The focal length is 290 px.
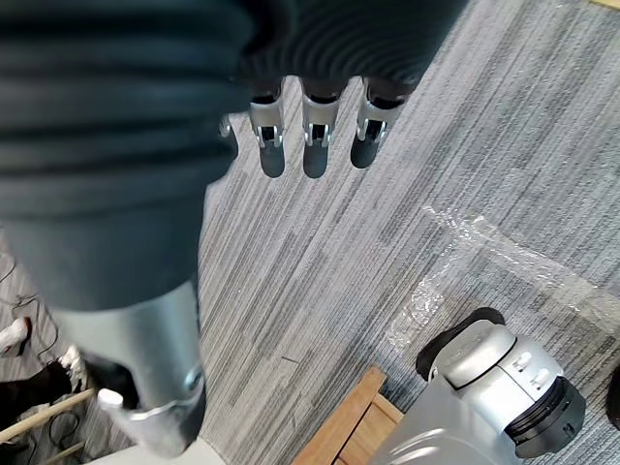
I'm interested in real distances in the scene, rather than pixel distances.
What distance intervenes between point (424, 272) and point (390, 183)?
199 mm

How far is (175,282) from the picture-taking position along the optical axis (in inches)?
2.50

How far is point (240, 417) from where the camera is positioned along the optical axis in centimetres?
84.1

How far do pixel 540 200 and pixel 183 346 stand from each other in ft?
2.098

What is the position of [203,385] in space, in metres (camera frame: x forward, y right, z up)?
(0.085, -0.028, -0.041)

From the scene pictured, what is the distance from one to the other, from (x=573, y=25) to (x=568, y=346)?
552 millimetres

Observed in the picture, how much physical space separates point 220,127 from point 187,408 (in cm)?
7.2

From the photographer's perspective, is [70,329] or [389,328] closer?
[70,329]

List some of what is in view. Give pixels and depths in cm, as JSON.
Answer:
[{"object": "grey floor", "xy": [436, 146], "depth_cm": 58.5}]

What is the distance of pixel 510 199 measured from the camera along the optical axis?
0.535 metres

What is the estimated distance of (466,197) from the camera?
0.565 m

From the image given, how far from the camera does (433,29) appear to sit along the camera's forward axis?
6.0cm

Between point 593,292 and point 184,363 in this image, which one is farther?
point 593,292

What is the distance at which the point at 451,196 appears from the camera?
57.5 cm

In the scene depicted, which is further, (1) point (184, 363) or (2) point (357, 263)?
(2) point (357, 263)

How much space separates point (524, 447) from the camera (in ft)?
0.802

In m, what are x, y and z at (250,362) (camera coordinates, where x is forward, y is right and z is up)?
(0.819, -0.145, -0.333)

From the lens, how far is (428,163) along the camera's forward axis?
0.591m
